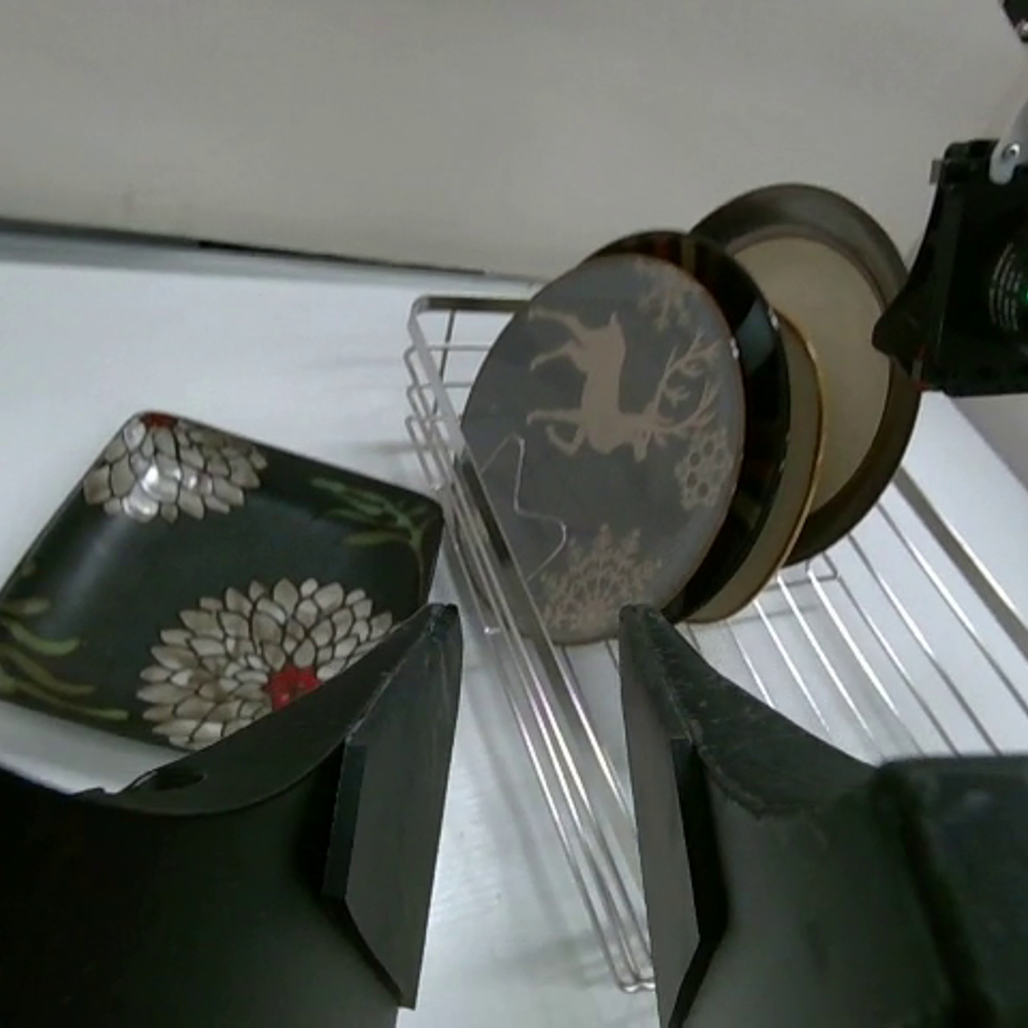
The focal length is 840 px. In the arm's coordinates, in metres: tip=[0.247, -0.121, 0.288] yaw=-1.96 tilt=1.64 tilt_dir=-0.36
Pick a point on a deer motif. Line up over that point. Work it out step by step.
Deer motif: pixel (602, 427)
Spot straight below the gripper: (334, 1010)
Offset right in the picture ≈ 0.078 m
Offset up in the picture ≈ 0.258 m
Picture right, in the arm's axes = (cos(yaw), sin(yaw)) = (cos(-1.96), sin(-1.96)) = (-0.379, -0.925)
Picture up, in the arm's axes = (-sin(yaw), cos(yaw)) = (0.925, -0.379)
Move = offset right × picture right + offset up × picture up = 0.078 × (-0.379, -0.925) + 0.258 × (0.925, -0.379) = (0.209, -0.170) m
Goal = tip + move = (0.247, -0.121) + (0.209, -0.170) = (0.456, -0.291) m
Length of the move = √(0.209² + (-0.170)²) = 0.269 m
Lined up before moving (within 0.02 m)? 0.269 ≥ 0.02, so no
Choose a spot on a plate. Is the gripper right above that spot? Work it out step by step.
Plate: pixel (213, 572)
Spot straight below the gripper: (334, 1010)
Offset right in the picture ≈ -0.103 m
Offset up in the picture ≈ 0.199 m
Picture right, in the arm's axes = (cos(yaw), sin(yaw)) = (cos(-1.96), sin(-1.96)) = (-0.379, -0.925)
Picture up, in the arm's axes = (-sin(yaw), cos(yaw)) = (0.925, -0.379)
Move = offset right × picture right + offset up × picture up = -0.103 × (-0.379, -0.925) + 0.199 × (0.925, -0.379) = (0.223, 0.020) m
Goal = tip + move = (0.247, -0.121) + (0.223, 0.020) = (0.470, -0.101) m
Length of the move = √(0.223² + 0.020²) = 0.224 m
Lined up (within 0.02 m)? 0.224 ≥ 0.02, so no
